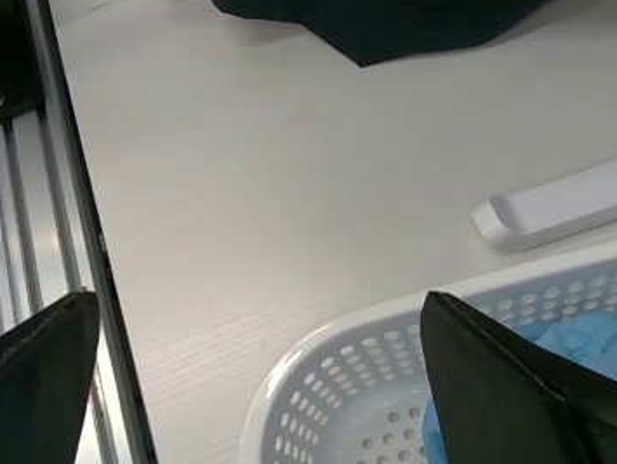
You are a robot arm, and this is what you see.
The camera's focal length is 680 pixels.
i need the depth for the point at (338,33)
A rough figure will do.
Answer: 49 centimeters
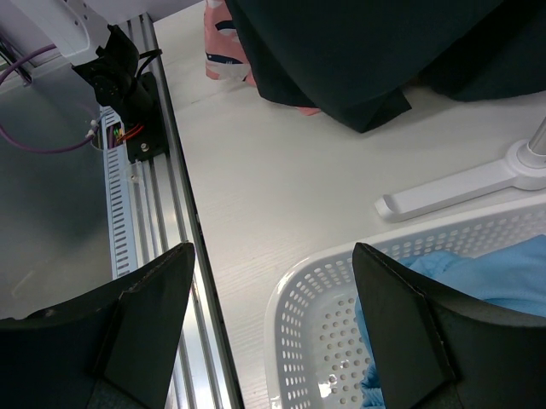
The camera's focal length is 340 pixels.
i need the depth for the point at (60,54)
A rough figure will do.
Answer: 74 centimeters
